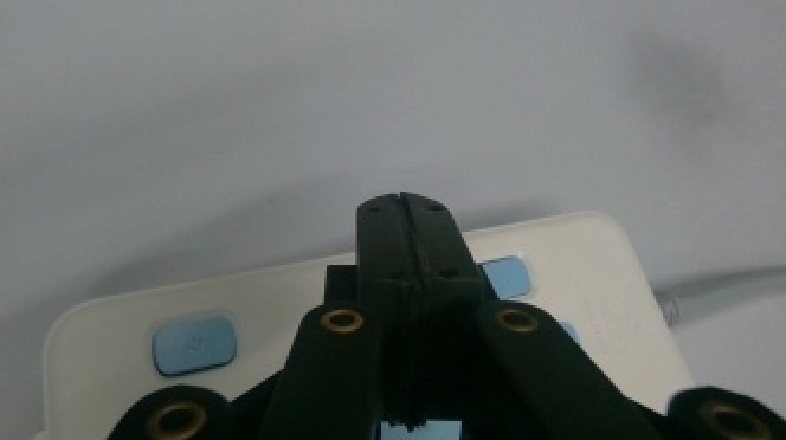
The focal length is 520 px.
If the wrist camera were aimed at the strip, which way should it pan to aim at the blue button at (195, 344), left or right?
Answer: left
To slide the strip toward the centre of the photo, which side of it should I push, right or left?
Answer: right
